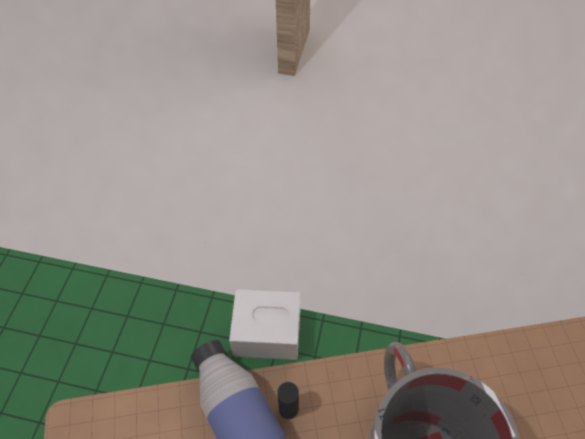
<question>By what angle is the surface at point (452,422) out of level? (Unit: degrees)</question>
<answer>87</answer>
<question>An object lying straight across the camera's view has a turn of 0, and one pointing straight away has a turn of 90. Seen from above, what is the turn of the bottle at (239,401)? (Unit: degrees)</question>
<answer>60</answer>
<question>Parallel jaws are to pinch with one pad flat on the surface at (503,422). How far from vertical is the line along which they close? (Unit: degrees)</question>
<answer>89</answer>
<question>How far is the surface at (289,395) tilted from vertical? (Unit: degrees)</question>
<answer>90</answer>
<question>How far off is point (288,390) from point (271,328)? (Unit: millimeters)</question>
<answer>62</answer>
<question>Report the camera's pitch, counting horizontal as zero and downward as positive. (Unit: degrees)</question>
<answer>56</answer>
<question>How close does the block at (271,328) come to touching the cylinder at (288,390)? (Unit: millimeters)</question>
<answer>38</answer>
